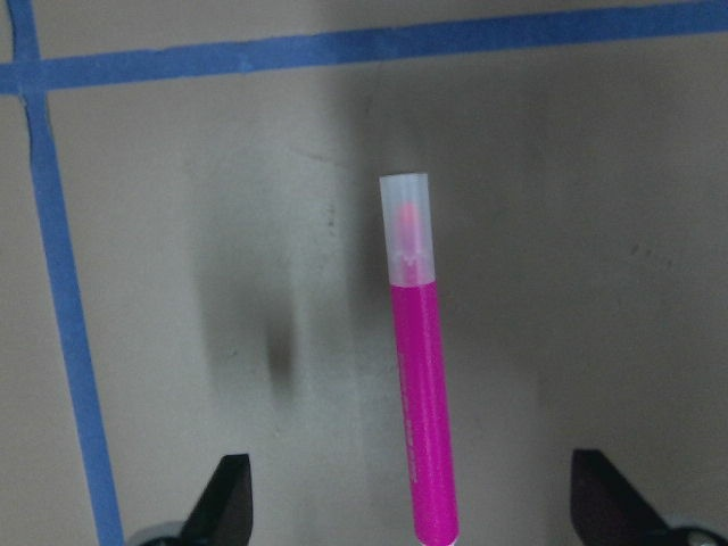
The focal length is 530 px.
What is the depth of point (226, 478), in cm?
13.0
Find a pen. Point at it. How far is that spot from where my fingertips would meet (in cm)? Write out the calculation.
Where the fingertips would meet: pixel (407, 464), depth ≈ 16.0 cm
Pen: pixel (405, 199), depth ≈ 17.4 cm
Forward = object depth − fingertip depth = 17.4 − 16.0 = 1.4 cm
Right of the fingertips ≈ 0.0 cm
Down from the fingertips ≈ -8.2 cm
Straight-line distance = √(forward² + right² + down²) = √(1.4² + 0.0² + (-8.2)²) = 8.3 cm
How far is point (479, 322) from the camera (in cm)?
18.6
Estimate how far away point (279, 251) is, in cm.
18.3
